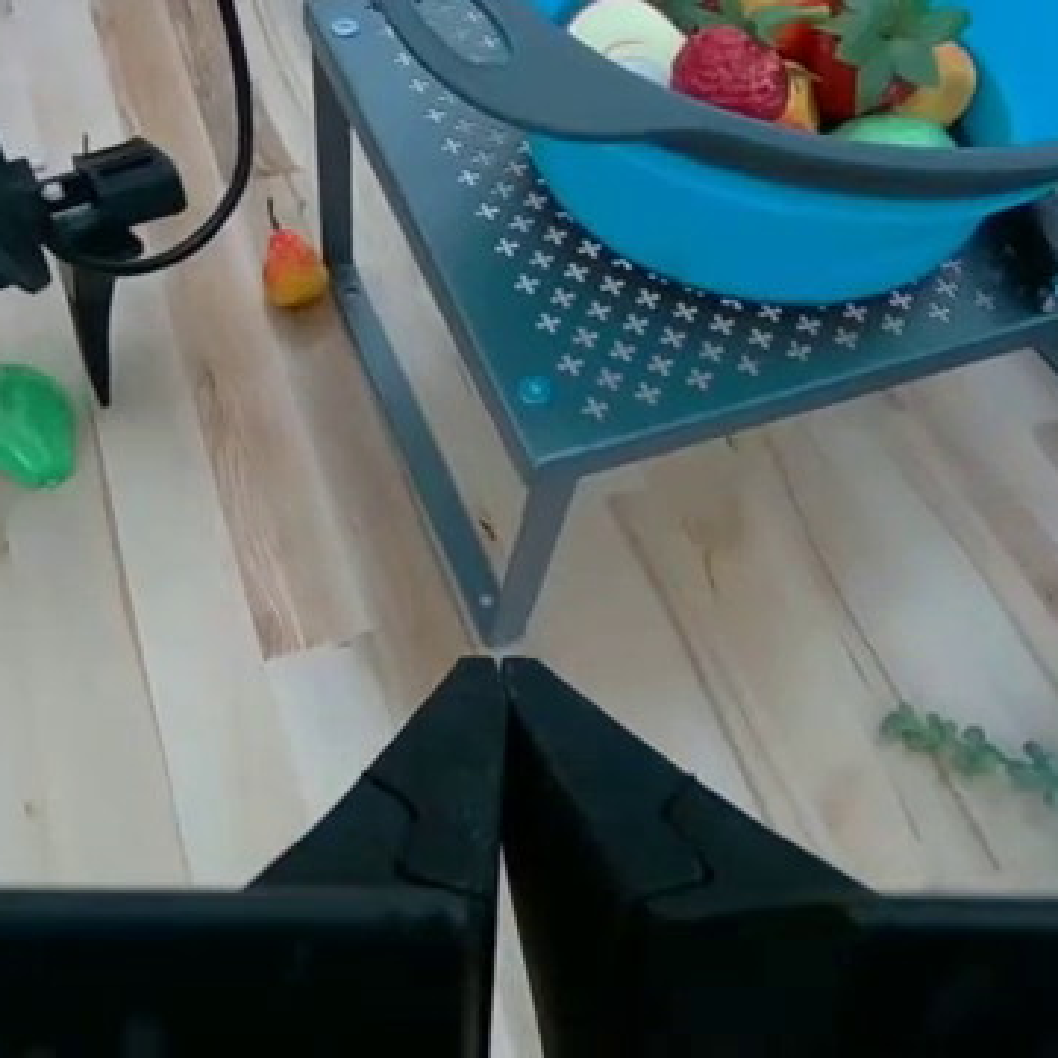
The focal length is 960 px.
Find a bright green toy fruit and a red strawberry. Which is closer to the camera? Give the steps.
Bright green toy fruit: at (13, 407), depth ≈ 39.4 cm
Red strawberry: at (733, 72), depth ≈ 25.2 cm
Compare the depths: 25.2 < 39.4
Closer: red strawberry
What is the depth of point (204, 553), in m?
0.39
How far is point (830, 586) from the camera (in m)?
0.39
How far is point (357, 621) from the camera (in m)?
0.38
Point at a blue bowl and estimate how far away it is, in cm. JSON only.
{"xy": [756, 210], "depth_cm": 22.2}
